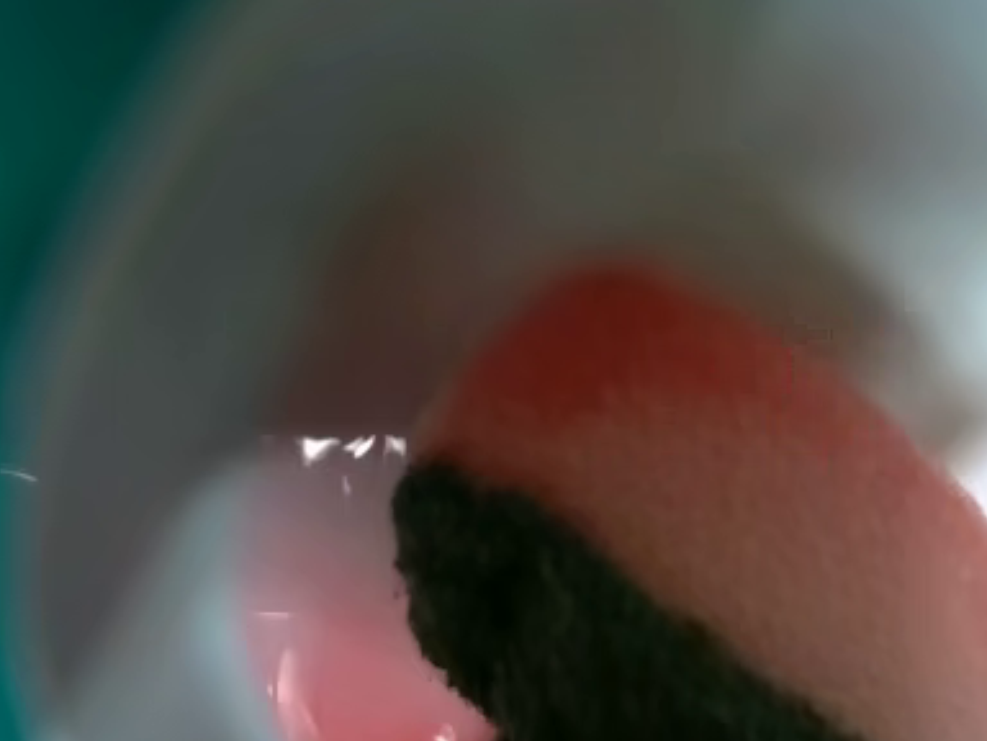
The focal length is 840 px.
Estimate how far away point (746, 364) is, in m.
0.070
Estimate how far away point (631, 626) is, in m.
0.063
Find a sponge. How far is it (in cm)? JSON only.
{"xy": [726, 613], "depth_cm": 6.4}
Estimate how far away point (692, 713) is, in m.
0.063
